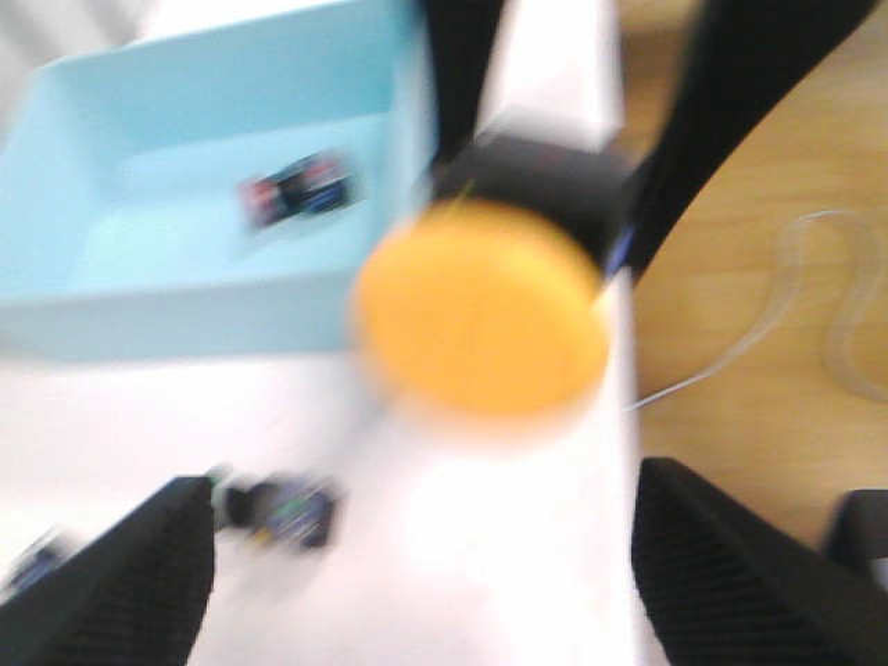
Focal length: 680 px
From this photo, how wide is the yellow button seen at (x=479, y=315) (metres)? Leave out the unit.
0.035
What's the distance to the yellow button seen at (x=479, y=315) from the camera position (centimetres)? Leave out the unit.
9.4
